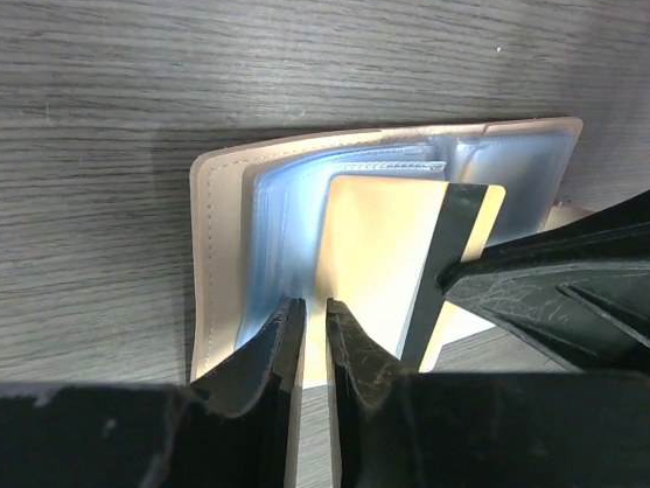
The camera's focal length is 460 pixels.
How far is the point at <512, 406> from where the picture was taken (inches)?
1.3 in
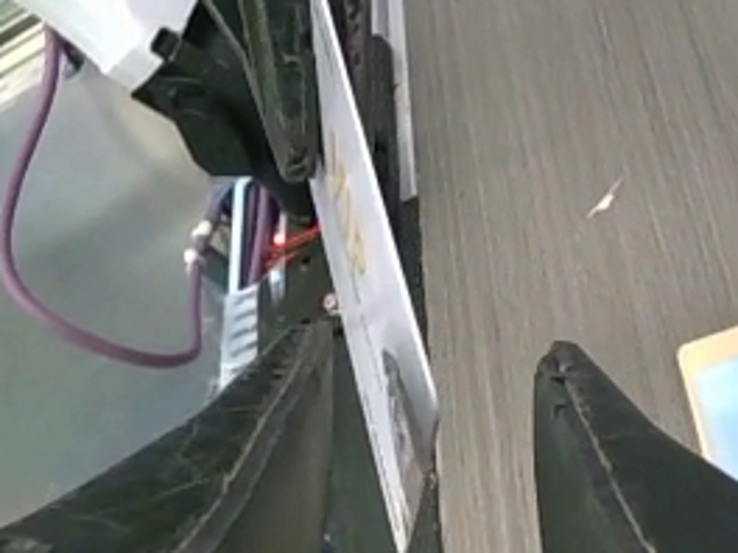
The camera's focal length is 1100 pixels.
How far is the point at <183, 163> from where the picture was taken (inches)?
28.3 in
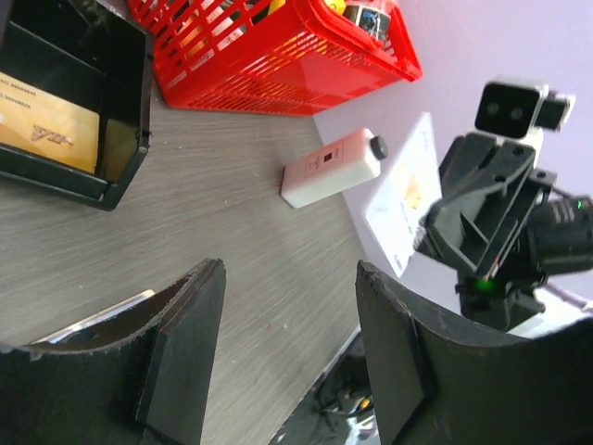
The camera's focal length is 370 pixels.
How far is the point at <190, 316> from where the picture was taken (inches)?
3.9 in
